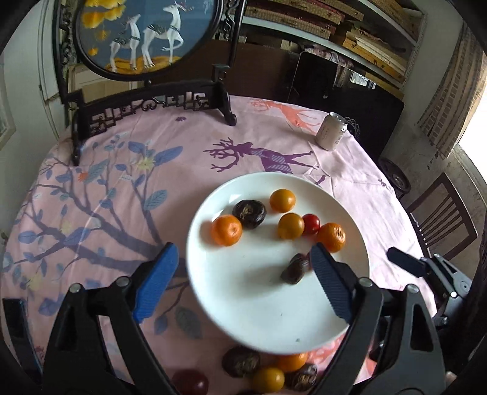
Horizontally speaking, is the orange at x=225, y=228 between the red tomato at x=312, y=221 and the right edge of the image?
no
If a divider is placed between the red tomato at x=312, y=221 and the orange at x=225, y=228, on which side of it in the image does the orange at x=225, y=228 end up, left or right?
left
